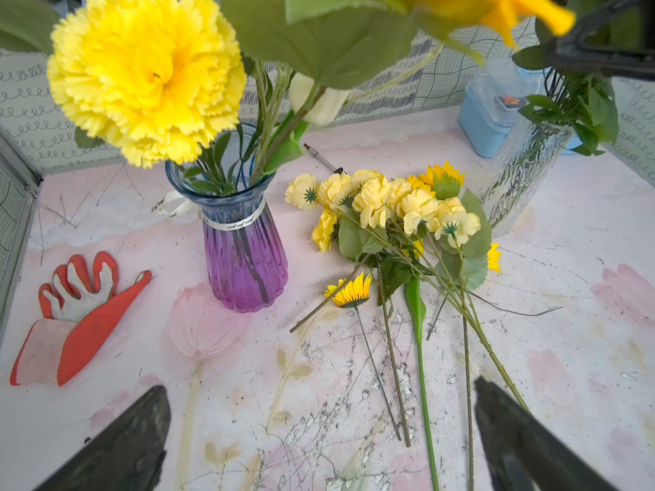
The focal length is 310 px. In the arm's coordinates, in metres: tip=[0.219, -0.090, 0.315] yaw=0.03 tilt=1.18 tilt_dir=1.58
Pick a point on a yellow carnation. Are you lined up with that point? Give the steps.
Yellow carnation: at (145, 63)
Going straight down, the gripper lands at: (311, 480)
Gap right in the image ≈ -0.075 m
Gap up in the image ≈ 0.109 m
Image right, in the arm's axes = (cos(yaw), sin(yaw)) = (cos(0.03), sin(0.03)) = (1.000, 0.030)
Image up, in the arm's axes = (-sin(yaw), cos(yaw)) = (-0.030, 1.000)
Move = gap right · image right + gap up · image up = -0.075 · (1.000, 0.030) + 0.109 · (-0.030, 1.000) = (-0.078, 0.107) m
Target = tip + move = (0.219, -0.090) + (-0.078, 0.107) = (0.141, 0.017) m
Distance to move = √((-0.078)² + 0.107²) = 0.132 m
Lined up (within 0.02 m)? 0.132 ≥ 0.02, so no
